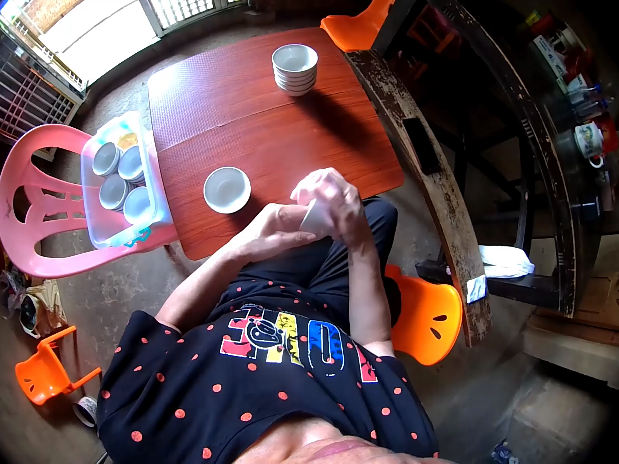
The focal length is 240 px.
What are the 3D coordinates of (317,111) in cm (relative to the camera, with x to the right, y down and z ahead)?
(2.5, -31.2, 56.1)

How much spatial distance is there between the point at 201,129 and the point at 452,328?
94.6 cm

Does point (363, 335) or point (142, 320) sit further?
point (363, 335)

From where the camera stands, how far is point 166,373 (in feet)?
0.575

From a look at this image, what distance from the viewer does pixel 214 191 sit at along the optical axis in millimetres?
482

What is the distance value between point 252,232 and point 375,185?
0.375m

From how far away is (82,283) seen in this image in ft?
2.890

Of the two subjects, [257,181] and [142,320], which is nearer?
[142,320]

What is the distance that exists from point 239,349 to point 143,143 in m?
0.512

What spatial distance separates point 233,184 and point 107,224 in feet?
1.298

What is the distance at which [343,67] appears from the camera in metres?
0.570

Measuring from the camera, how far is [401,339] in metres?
0.781

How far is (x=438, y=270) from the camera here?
0.980m

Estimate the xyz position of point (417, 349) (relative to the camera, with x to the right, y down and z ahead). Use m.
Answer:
(0.386, 0.409, 0.702)

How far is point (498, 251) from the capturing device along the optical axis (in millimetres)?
648

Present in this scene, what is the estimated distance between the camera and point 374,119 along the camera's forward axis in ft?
1.907

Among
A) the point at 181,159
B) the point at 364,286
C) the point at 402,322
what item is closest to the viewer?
the point at 364,286

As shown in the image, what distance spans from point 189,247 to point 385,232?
452 mm

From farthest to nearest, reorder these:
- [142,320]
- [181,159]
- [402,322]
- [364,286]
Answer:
[402,322], [181,159], [364,286], [142,320]

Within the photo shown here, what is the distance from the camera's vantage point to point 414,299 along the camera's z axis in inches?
31.19

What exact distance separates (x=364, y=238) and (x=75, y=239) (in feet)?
5.144

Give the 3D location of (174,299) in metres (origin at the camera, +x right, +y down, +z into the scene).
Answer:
(-0.214, 0.110, 0.326)
